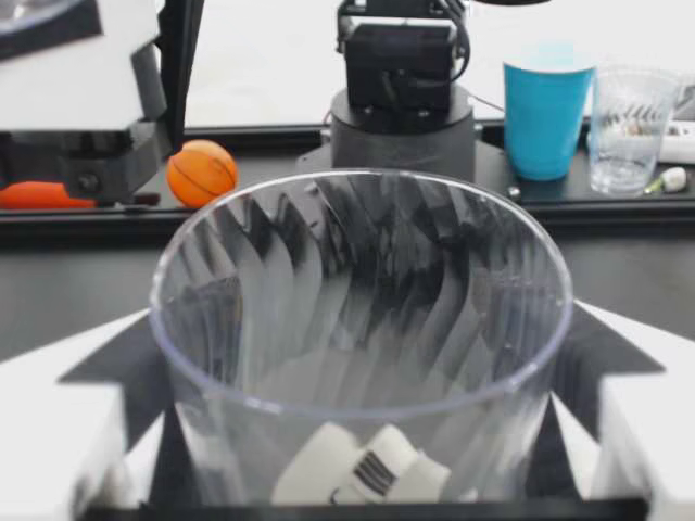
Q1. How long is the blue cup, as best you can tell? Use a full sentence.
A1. Measured end to end, the blue cup is approximately 0.123 meters.

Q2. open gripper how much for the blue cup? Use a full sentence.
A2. The blue cup is approximately 0.068 meters in width.

